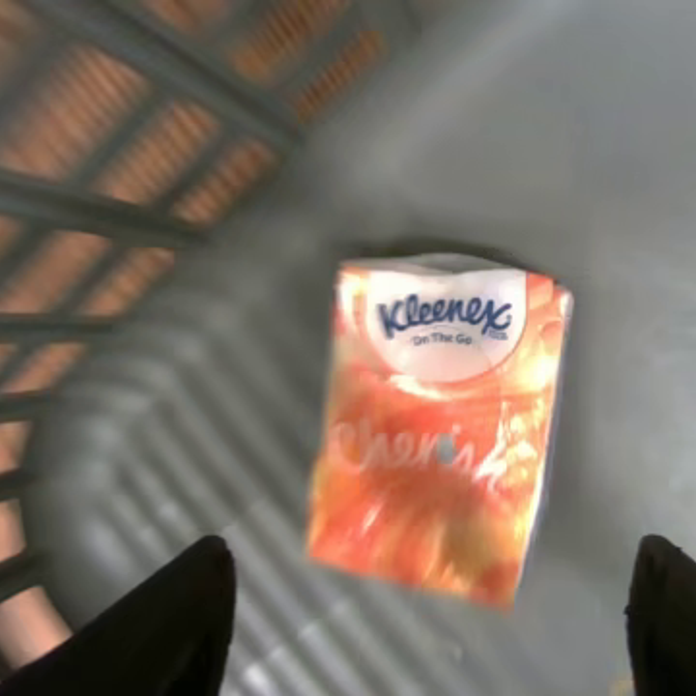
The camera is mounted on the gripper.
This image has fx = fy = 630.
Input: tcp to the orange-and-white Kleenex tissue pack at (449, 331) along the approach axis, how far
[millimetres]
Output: roughly 62 mm
